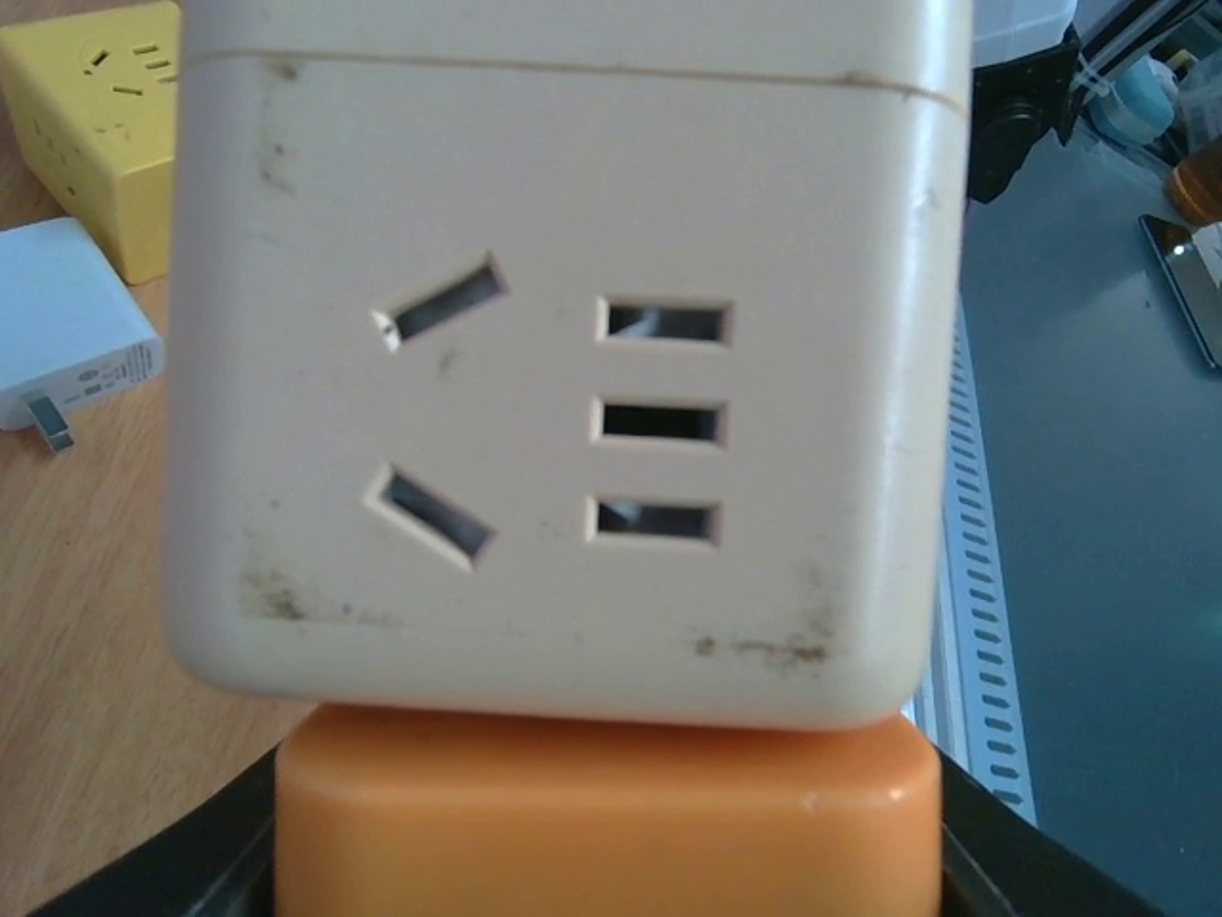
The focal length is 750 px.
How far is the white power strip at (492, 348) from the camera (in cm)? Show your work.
Actual span ≈ 5.2 cm
Opposite edges: (175, 337), (948, 366)
Apparent span = √((948 - 175)² + (366 - 337)²) = 774 px
Depth = focal length · actual span / apparent span = 750 · 5.2 / 774 = 5.0 cm
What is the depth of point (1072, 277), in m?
0.594
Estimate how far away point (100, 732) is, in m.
0.214
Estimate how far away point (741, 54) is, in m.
0.047
